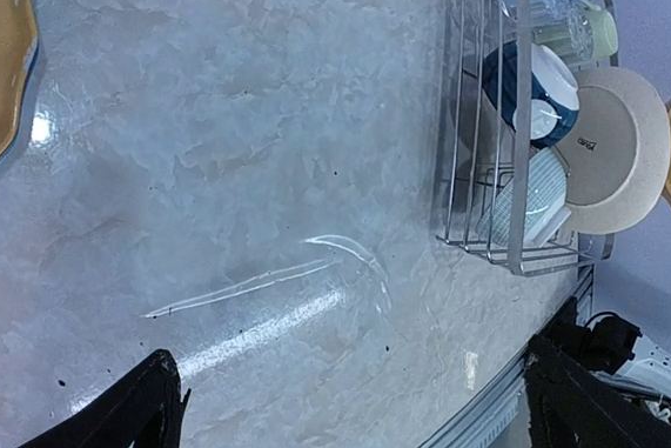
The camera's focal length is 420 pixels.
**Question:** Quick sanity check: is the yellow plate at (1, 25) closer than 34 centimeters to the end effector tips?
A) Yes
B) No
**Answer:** A)

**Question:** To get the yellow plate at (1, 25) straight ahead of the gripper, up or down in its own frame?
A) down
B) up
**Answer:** B)

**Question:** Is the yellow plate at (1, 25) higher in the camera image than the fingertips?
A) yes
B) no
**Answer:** A)

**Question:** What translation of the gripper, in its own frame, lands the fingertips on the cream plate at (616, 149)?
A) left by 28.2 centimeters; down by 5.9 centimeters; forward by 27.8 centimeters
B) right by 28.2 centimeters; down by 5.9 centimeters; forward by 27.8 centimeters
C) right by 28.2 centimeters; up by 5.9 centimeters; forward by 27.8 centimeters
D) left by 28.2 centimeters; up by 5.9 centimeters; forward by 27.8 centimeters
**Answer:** B)

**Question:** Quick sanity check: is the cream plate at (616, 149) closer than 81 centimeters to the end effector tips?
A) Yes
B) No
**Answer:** A)

